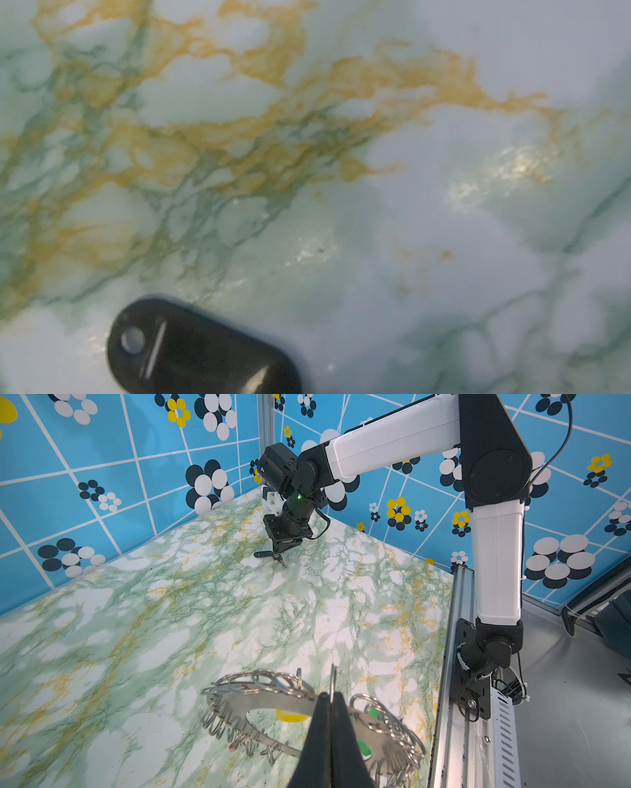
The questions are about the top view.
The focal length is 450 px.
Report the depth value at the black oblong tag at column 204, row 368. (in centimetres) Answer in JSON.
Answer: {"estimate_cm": 10.3}
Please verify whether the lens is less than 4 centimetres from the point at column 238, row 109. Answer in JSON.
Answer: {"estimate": false}
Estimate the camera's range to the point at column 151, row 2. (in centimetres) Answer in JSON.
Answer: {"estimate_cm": 10.0}
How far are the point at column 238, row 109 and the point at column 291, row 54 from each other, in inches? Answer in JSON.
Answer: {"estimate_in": 0.6}
